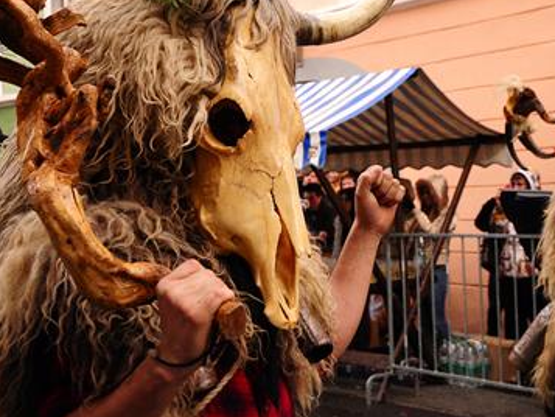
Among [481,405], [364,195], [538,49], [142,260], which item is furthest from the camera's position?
[538,49]

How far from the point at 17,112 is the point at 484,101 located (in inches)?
332

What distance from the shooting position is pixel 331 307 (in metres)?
1.74

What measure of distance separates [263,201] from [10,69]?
436 millimetres

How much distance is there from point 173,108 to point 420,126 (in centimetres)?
666

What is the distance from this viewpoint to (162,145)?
4.78ft

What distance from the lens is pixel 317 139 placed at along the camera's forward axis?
21.0 ft

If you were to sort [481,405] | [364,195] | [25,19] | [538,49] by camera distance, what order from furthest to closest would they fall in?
[538,49] > [481,405] > [364,195] > [25,19]

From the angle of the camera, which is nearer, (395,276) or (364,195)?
(364,195)

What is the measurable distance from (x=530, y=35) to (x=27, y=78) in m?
8.23

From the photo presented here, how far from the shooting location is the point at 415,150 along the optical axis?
841 centimetres

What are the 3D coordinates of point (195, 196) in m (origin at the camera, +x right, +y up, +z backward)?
(-0.14, 0.02, -1.49)

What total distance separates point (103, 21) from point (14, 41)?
0.36 metres

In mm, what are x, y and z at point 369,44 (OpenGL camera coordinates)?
(1083, 1937, -10538)

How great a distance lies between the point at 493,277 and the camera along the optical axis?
7.31 m

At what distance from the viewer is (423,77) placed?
704cm

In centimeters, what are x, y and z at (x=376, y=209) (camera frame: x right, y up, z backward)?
(22, 0, -201)

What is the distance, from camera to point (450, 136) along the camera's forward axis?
26.1 feet

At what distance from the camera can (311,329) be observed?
1.61m

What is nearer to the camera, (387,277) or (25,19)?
(25,19)

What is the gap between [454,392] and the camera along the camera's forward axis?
680 centimetres

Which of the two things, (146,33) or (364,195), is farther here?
(364,195)

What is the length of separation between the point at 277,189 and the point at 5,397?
55 cm
